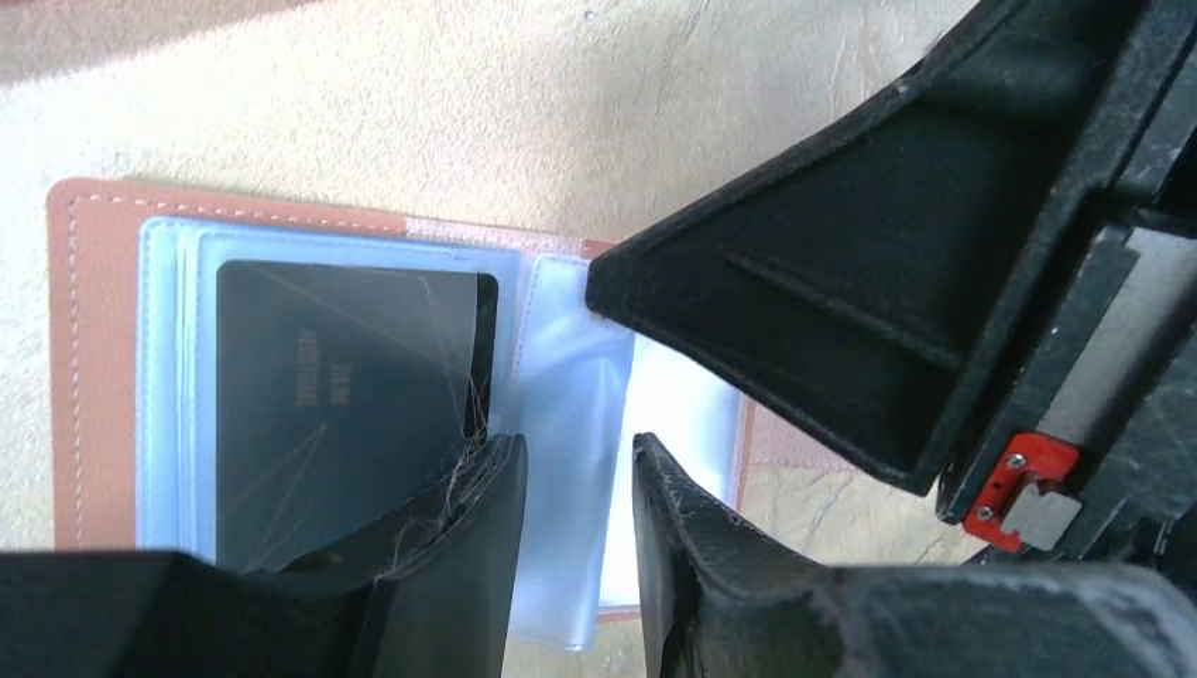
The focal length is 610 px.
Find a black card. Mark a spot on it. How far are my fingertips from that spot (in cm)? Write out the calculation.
Where the fingertips would meet: pixel (575, 447), depth ≈ 14.8 cm
Black card: pixel (355, 346), depth ≈ 13.3 cm
Forward = object depth − fingertip depth = 13.3 − 14.8 = -1.5 cm
Right of the fingertips ≈ -4.8 cm
Down from the fingertips ≈ -2.5 cm
Distance = √(forward² + right² + down²) = √((-1.5)² + (-4.8)² + (-2.5)²) = 5.6 cm
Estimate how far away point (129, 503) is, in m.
0.124
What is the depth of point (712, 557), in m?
0.073
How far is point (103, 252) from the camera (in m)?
0.115
